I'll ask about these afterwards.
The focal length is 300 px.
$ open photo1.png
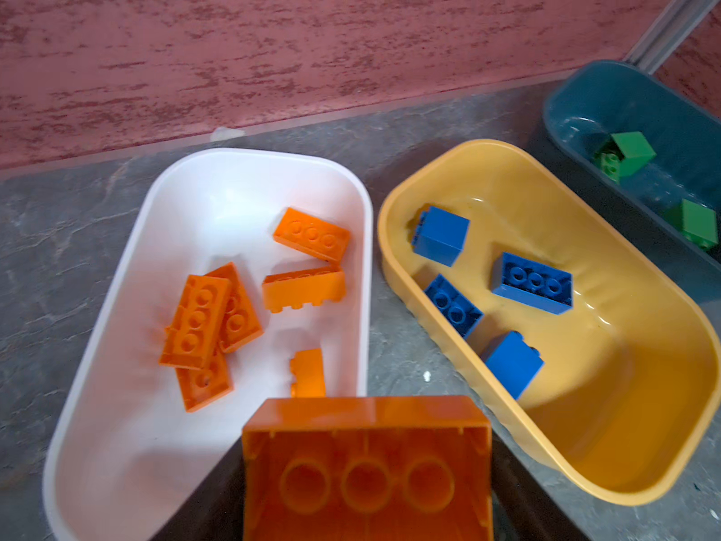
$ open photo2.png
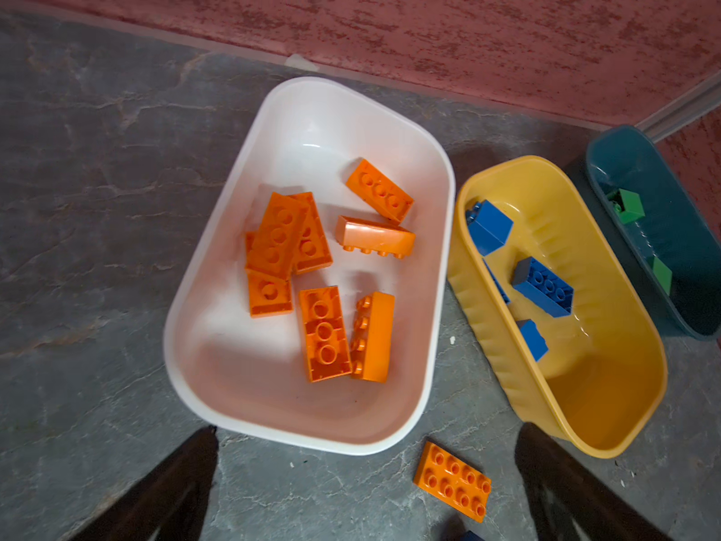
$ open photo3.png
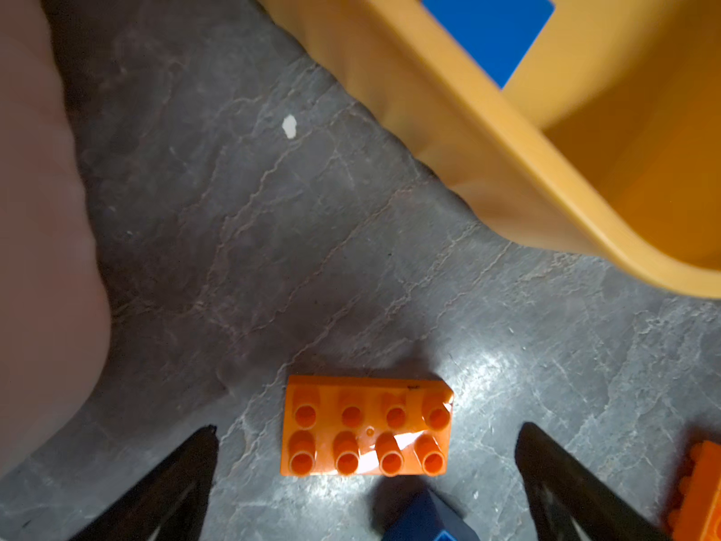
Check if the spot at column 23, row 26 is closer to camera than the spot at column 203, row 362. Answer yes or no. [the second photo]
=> no
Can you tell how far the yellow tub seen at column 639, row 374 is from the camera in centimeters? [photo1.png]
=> approx. 24.7 centimetres
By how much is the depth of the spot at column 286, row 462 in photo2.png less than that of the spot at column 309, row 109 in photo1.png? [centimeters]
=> 14.9 centimetres
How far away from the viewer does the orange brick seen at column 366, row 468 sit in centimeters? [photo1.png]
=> approx. 7.7 centimetres
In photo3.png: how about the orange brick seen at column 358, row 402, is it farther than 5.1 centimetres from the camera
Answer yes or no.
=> yes
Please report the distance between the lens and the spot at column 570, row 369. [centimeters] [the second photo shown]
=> approx. 32.7 centimetres
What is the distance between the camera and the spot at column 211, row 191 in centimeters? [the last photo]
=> approx. 11.1 centimetres
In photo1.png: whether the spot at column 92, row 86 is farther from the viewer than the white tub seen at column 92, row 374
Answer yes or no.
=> yes
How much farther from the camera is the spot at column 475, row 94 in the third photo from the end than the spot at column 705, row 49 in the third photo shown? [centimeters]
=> 26.6 centimetres
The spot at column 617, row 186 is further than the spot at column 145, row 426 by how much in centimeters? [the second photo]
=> approx. 23.1 centimetres
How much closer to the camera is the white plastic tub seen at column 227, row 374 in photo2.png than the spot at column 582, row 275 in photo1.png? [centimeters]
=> 5.2 centimetres
